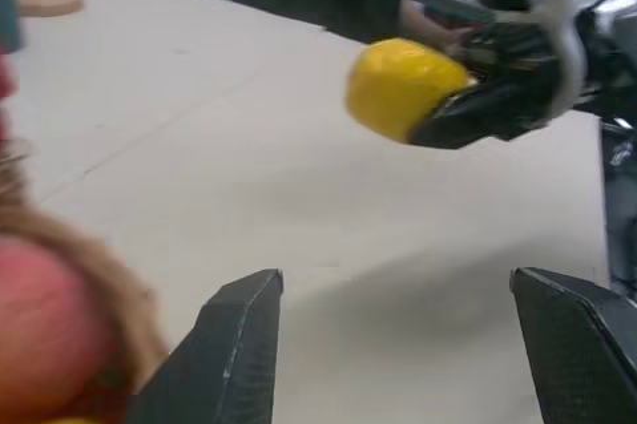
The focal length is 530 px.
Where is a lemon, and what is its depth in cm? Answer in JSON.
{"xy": [403, 85], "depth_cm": 27.7}
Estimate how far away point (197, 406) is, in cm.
6.1
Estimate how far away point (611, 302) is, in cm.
7.5
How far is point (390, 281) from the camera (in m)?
0.352
